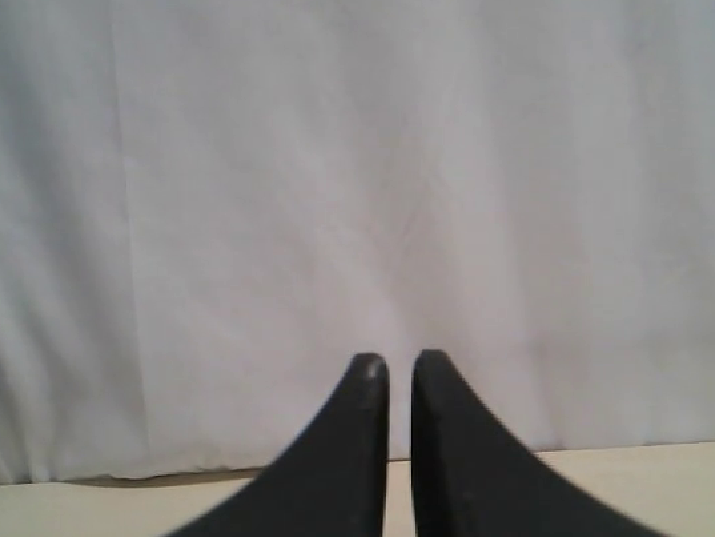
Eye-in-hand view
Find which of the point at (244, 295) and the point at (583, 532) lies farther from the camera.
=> the point at (244, 295)
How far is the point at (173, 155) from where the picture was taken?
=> ~0.708 m
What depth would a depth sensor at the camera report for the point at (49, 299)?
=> ~0.763 m
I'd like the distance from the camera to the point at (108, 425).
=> ~0.771 m
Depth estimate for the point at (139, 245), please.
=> ~0.729 m
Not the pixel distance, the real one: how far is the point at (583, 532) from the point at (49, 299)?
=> ~0.792 m
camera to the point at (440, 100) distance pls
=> ~0.654 m
